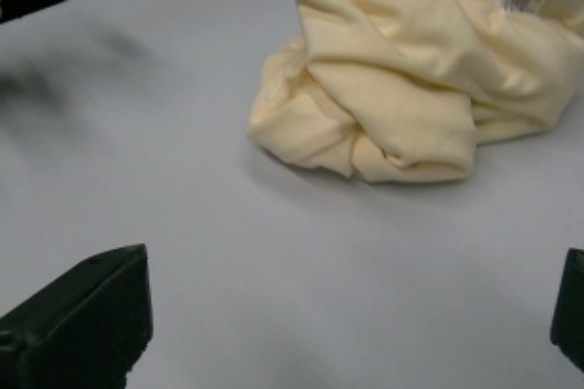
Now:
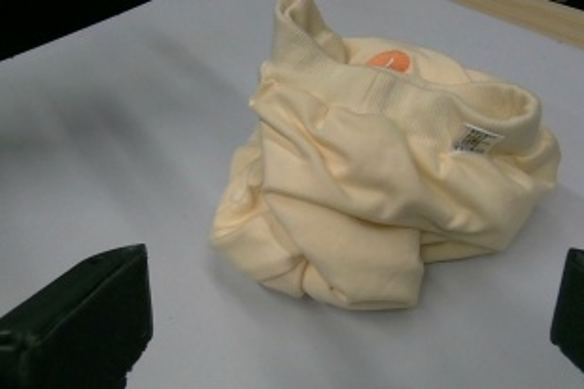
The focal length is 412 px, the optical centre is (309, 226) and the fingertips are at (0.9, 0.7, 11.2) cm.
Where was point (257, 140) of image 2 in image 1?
[294, 33]
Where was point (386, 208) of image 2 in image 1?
[440, 63]
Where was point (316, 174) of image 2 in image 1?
[366, 35]
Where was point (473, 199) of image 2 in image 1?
[527, 54]
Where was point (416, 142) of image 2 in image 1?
[466, 3]
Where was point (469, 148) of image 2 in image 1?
[519, 8]
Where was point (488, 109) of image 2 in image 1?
out of view
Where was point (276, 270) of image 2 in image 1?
[325, 142]
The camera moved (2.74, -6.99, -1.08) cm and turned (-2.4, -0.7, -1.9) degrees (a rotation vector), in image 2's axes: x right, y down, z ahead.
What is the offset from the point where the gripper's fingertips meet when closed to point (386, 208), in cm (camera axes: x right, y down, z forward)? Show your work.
Match in image 1: (440, 63)
Lens distortion: small
Without the rotation = (440, 63) rotated by (2.4, 0.7, 1.9) degrees = (454, 47)
Disparity in y = 47 - 208 = -161 px
Pixels from centre = 47 - 226 = -179 px
Depth = (focal length * move down - pixels from centre * move ahead) / disparity = (412 * (-6.99) - (-179) * (-1.08)) / (-161) = (-2879.88 - 193.32) / (-161) = -3073.2 / (-161) = 19.1 cm
Right of the camera = (x - centre x) * depth / focal length = (386 - 309) * 19.1 / 412 = 3.6 cm
Down from the camera = (y - centre y) * depth / focal length = (208 - 226) * 19.1 / 412 = -0.8 cm
Offset = (right, down, depth) - fingertips = (3.6, -0.8, 19.1) - (0.9, 0.7, 11.2) = (2.7, -1.5, 7.9) cm
Between the fingers? no
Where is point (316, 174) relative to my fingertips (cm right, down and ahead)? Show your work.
Match in image 1: (366, 35)
Lens distortion: small
Without the rotation = (366, 35) rotated by (2.4, 0.7, 1.9) degrees = (379, 15)
Disparity in y = 15 - 174 = -159 px
Pixels from centre = 15 - 226 = -211 px
Depth = (focal length * move down - pixels from centre * move ahead) / disparity = (412 * (-6.99) - (-211) * (-1.08)) / (-159) = (-2879.88 - 227.88) / (-159) = -3107.76 / (-159) = 19.5 cm
Right of the camera = (x - centre x) * depth / focal length = (316 - 309) * 19.5 / 412 = 0.3 cm
Down from the camera = (y - centre y) * depth / focal length = (174 - 226) * 19.5 / 412 = -2.5 cm
Offset = (right, down, depth) - fingertips = (0.3, -2.5, 19.5) - (0.9, 0.7, 11.2) = (-0.6, -3.2, 8.3) cm
Between the fingers? no
